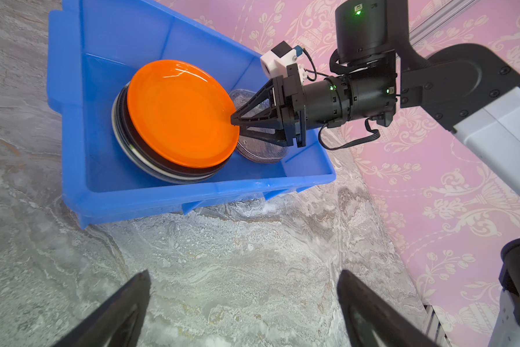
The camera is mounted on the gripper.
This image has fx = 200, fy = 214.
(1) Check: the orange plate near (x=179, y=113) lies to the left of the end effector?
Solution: yes
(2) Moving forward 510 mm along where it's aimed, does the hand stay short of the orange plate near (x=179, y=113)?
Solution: no
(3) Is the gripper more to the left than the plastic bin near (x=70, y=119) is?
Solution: no
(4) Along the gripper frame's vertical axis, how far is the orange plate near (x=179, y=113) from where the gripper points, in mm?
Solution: up 33
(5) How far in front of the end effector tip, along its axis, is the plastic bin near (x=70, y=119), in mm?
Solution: 73
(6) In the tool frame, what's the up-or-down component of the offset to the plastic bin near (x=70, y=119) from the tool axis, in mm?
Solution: up 56
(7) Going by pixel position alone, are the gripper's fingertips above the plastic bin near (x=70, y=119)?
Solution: no
